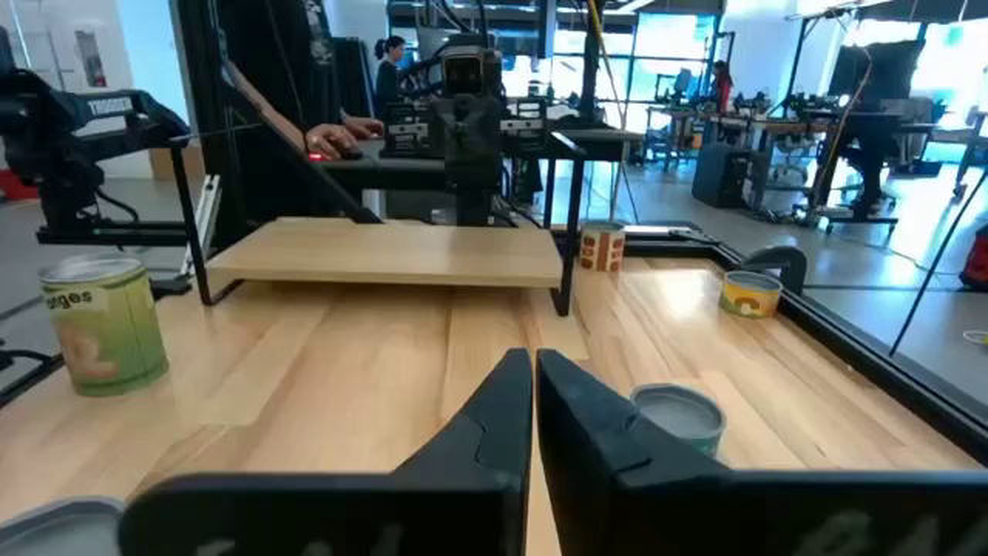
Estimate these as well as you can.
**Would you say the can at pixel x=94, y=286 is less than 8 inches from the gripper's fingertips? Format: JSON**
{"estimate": false}

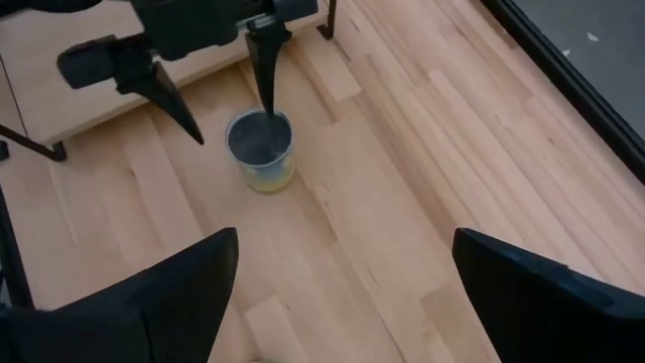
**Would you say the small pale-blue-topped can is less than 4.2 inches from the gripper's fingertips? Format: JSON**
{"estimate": false}

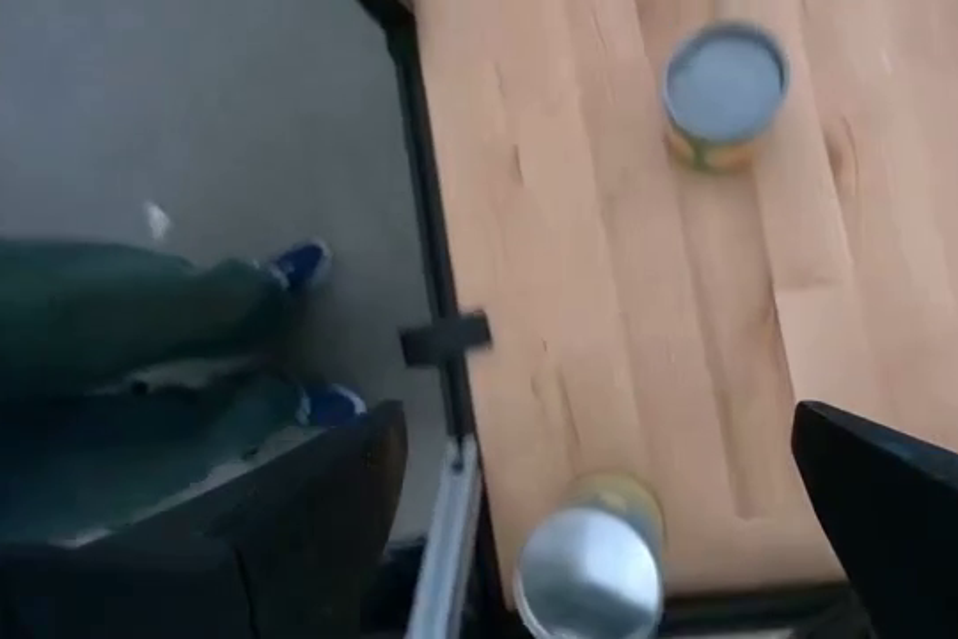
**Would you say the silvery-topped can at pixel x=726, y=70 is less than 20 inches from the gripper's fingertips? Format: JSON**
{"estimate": true}

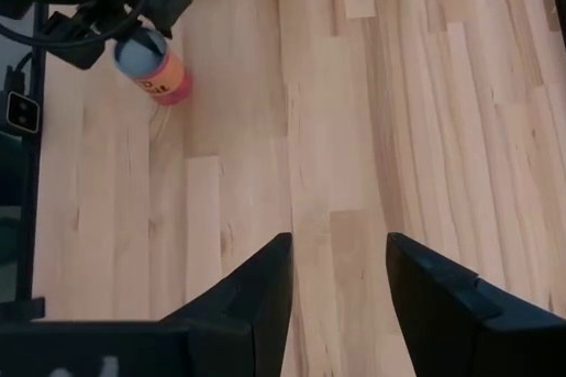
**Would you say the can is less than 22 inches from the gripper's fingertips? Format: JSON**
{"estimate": true}

